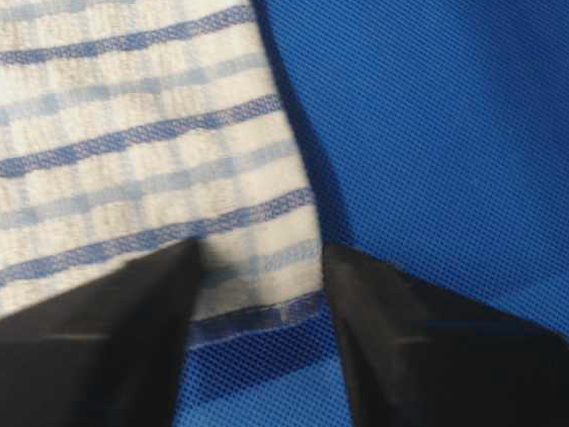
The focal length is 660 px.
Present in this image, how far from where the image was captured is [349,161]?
0.188 meters

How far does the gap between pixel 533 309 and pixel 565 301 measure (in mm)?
10

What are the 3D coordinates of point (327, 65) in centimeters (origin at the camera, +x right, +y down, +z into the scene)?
(1.2, -4.3, 19.2)

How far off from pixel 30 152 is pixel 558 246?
0.149 meters

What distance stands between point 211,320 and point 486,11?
0.409 feet

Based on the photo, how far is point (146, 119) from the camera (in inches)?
6.93

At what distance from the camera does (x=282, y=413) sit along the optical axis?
0.568 ft

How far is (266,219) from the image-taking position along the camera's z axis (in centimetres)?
17.4

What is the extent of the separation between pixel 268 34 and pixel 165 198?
58 mm

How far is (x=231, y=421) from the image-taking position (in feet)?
0.560

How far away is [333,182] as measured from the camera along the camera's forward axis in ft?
0.611

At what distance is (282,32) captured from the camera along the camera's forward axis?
192 millimetres

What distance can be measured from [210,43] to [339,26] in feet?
0.130

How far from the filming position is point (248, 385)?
0.566ft

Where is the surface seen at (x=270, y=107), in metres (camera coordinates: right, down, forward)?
(-0.004, -0.029, 0.180)

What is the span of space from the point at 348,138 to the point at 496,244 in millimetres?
52

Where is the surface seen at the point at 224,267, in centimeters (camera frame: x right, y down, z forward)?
(-1.6, 1.4, 17.2)

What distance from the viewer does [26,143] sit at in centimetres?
17.1
